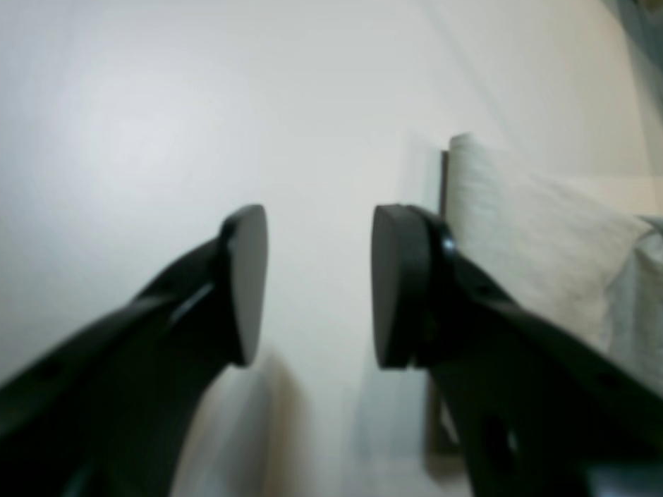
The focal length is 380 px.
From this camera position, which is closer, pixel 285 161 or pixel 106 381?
pixel 106 381

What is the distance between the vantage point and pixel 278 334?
6.35 inches

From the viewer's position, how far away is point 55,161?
132 millimetres

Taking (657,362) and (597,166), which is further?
(597,166)

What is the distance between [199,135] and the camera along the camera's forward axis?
0.538 ft

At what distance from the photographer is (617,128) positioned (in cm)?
44.1

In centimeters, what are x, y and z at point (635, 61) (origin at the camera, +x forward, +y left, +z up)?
(54.6, -43.0, 26.4)

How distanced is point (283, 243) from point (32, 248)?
3.61 inches

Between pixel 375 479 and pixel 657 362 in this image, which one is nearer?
pixel 375 479

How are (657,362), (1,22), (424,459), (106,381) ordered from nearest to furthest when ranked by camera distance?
(106,381) < (1,22) < (424,459) < (657,362)

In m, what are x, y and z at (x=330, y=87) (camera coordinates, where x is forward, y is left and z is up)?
(0.213, 0.001, 0.089)

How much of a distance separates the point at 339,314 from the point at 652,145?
542mm

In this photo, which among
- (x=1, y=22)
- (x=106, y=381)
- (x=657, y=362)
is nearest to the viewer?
(x=106, y=381)

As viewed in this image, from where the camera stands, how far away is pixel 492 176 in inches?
9.76

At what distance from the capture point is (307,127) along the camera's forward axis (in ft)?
0.646

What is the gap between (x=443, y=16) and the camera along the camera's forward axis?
0.968 ft

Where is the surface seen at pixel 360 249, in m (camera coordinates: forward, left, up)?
(0.195, -0.015, -0.001)

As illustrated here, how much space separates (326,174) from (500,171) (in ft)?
0.425

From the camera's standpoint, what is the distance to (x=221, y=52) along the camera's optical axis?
0.590ft

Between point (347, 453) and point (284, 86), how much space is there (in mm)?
177

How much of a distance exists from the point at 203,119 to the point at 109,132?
3.8cm

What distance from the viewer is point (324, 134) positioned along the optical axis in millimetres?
202

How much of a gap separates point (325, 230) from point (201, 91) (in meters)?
0.084
